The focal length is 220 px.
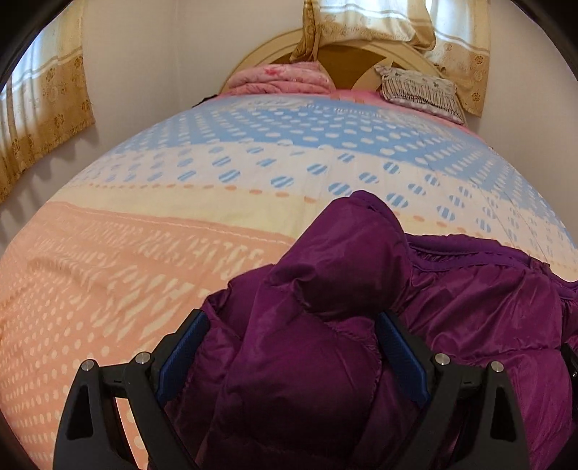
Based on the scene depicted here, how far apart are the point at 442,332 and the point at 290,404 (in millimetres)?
84

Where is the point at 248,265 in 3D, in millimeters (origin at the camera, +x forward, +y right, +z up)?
(175, -34, -12)

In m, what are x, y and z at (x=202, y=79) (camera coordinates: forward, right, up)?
(1.378, -0.758, 1.455)

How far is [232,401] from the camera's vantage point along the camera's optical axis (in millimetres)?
68

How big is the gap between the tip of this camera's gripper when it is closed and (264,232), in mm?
89

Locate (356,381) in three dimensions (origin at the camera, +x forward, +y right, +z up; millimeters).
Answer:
(71, 25, -50)

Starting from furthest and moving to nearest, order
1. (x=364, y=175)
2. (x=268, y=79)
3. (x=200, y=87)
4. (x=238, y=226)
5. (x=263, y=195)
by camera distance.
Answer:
(x=200, y=87), (x=268, y=79), (x=364, y=175), (x=263, y=195), (x=238, y=226)

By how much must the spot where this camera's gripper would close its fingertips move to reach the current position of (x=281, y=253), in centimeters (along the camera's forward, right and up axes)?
(5.3, -0.7, 3.1)

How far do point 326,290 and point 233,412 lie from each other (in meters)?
0.062

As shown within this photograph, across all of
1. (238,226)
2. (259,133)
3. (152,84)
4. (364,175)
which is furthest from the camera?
(152,84)

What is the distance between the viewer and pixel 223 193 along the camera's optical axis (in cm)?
24.4

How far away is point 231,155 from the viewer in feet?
1.059

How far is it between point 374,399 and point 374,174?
0.939 ft

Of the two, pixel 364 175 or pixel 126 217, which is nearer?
pixel 126 217

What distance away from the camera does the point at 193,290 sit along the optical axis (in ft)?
0.508

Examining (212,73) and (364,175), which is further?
(212,73)

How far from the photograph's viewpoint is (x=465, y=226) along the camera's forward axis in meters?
0.214

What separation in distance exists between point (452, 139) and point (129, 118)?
195.3 centimetres

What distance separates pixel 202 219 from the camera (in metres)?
0.213

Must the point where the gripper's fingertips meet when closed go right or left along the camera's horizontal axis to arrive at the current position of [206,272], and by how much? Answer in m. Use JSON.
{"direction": "left", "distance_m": 0.067}

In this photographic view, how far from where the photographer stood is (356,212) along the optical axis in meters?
0.093

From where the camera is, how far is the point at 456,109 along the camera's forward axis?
35.40 inches

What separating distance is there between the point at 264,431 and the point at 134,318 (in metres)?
0.127

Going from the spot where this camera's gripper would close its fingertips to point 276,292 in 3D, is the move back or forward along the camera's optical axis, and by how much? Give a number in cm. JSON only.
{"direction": "back", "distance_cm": 4.2}

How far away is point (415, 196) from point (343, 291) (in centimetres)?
23.3

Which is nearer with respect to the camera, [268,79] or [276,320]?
[276,320]

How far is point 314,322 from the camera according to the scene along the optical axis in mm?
87
